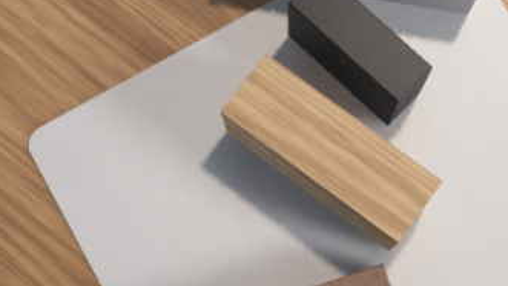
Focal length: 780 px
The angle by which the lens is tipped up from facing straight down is 15°.
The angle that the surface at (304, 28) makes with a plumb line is 1°.
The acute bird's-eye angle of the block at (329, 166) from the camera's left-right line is 38°.
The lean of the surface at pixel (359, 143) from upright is 90°.
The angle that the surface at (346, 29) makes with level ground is 0°.
